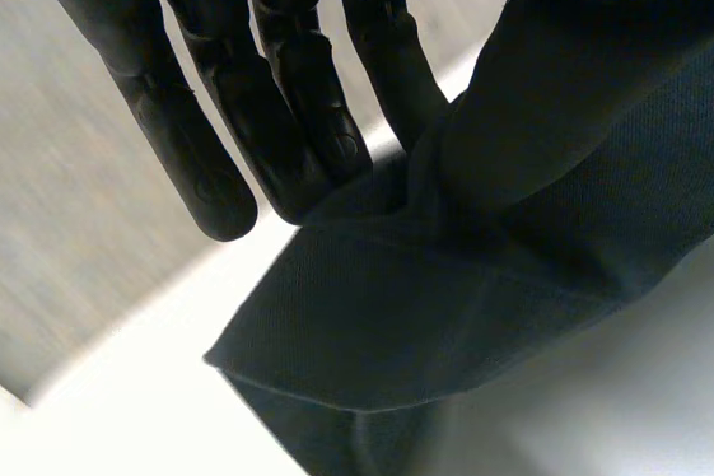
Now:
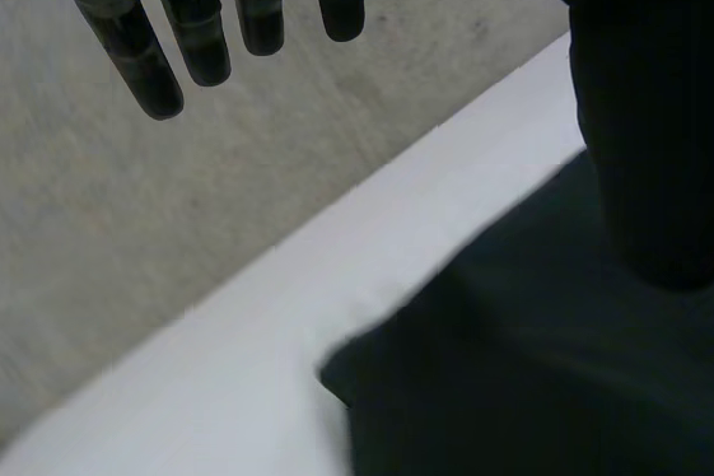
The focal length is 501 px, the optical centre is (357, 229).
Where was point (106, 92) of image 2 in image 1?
[114, 84]
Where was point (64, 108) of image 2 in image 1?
[78, 99]
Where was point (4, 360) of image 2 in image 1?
[33, 316]
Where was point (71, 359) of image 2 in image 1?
[90, 314]
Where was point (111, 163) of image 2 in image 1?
[120, 146]
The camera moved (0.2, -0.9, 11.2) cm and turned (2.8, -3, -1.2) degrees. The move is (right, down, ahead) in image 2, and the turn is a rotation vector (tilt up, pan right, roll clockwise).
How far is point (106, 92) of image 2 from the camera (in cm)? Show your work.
In image 1: (114, 84)
Lens distortion: small
Without the rotation = (114, 84) rotated by (-2.8, 3, 1.2) degrees = (151, 109)
Disparity in x = 151 - 106 = 45 px
Pixels from centre = 151 - 357 = -206 px
Depth = (focal length * move right - pixels from centre * move ahead) / disparity = (501 * 0.2 - (-206) * 11.2) / 45 = (100.2 - (-2307.2)) / 45 = 2407.4 / 45 = 53.5 cm
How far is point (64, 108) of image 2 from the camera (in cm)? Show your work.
In image 1: (78, 99)
Lens distortion: small
Without the rotation = (78, 99) rotated by (-2.8, 3, 1.2) degrees = (117, 123)
Disparity in x = 117 - 64 = 53 px
Pixels from centre = 117 - 357 = -240 px
Depth = (focal length * move right - pixels from centre * move ahead) / disparity = (501 * 0.2 - (-240) * 11.2) / 53 = (100.2 - (-2688)) / 53 = 2788.2 / 53 = 52.6 cm
